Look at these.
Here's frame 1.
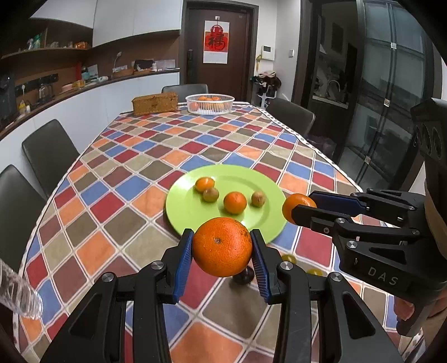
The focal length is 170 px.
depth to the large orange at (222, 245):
9.5 centimeters
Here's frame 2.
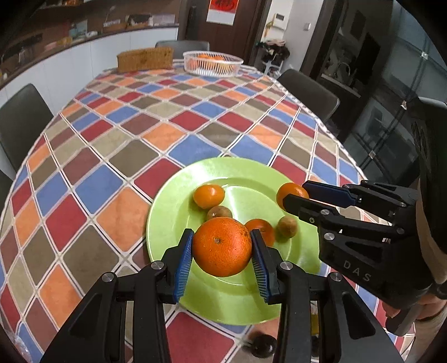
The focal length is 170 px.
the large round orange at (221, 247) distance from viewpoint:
9.5 centimeters
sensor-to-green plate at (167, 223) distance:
18.1 centimeters
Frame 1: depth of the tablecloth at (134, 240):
24.7 centimeters
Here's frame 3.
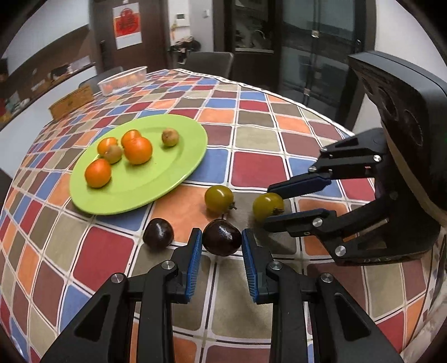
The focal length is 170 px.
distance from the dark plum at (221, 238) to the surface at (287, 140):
21.0 centimeters
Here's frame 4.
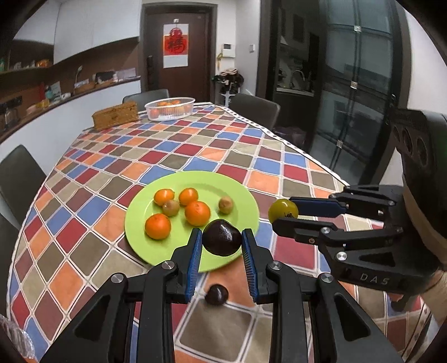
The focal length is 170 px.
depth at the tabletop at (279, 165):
43.5 centimeters
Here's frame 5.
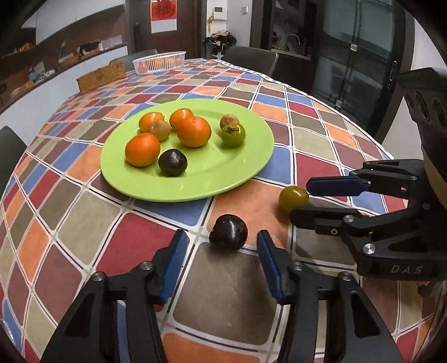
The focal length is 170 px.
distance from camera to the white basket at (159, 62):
56.6 centimeters
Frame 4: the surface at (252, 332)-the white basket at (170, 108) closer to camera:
The surface at (252, 332)
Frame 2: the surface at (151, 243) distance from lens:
16.0 centimeters
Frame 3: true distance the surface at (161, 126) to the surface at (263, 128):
18.0 centimeters
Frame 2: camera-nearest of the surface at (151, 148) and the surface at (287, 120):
The surface at (151, 148)
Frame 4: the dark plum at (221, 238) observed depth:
11.6 centimeters
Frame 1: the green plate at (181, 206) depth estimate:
29.3 centimeters
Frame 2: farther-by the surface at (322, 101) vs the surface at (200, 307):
36.4 centimeters
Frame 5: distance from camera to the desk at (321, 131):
26.4 centimeters
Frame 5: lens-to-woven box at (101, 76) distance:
52.6 centimeters
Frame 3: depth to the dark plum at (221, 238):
11.8 centimeters
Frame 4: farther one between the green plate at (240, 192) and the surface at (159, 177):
The surface at (159, 177)
